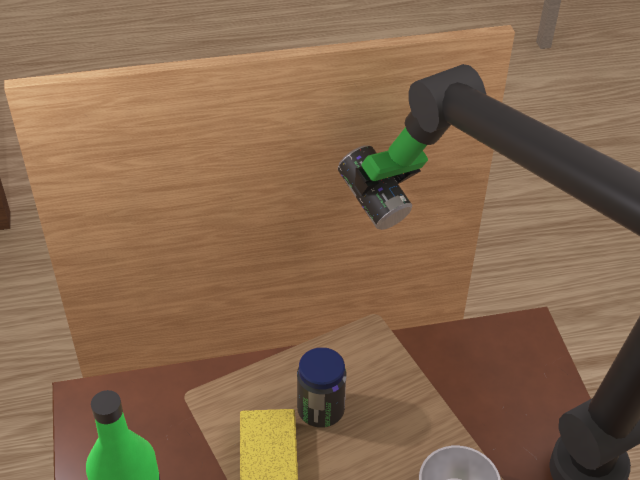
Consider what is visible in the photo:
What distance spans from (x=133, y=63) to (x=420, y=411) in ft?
6.455

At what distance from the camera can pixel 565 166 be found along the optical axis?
109.9cm

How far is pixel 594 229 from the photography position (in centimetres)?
253.9

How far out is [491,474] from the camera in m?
1.250

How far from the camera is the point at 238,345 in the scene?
1899 millimetres

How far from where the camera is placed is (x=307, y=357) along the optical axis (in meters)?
1.288

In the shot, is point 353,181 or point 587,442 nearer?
point 587,442

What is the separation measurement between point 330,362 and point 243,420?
14.0 cm

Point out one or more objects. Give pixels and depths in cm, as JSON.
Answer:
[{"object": "can", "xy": [381, 196], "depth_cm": 150.0}]

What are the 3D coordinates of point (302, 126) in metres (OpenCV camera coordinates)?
(-0.027, -0.178, 1.543)

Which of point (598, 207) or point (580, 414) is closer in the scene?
point (598, 207)

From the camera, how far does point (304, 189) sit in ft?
5.381

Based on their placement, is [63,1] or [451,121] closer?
[451,121]

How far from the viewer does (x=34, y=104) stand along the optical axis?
1.413m

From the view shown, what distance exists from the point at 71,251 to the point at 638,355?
0.955 m

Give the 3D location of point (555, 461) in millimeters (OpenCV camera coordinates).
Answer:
(302, 284, 1265)

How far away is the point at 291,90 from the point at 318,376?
1.508 ft

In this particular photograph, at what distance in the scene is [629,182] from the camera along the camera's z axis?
3.337ft
